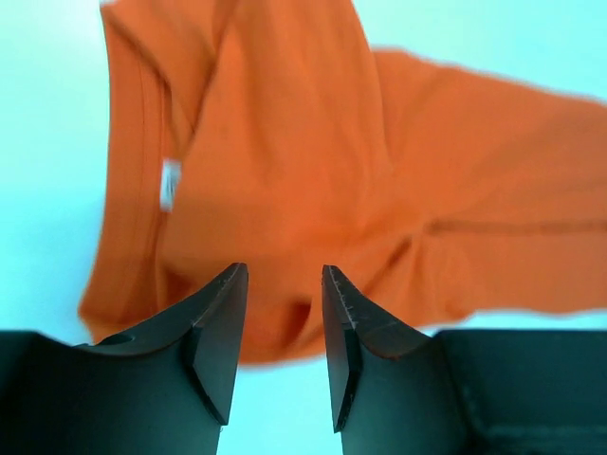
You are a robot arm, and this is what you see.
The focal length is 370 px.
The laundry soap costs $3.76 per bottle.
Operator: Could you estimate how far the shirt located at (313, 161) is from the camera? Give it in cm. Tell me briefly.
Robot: It's roughly 24.1cm from the lens.
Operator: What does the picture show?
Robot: A crumpled orange piece of fabric with a small white tag lies on a pale surface in front of two dark gripper fingers.
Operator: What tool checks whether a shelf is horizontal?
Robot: A spirit level
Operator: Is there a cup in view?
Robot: No, there is no cup in view.
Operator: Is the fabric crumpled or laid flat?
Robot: The fabric is crumpled.
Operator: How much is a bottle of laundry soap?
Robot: A bottle of laundry soap costs $3.76.
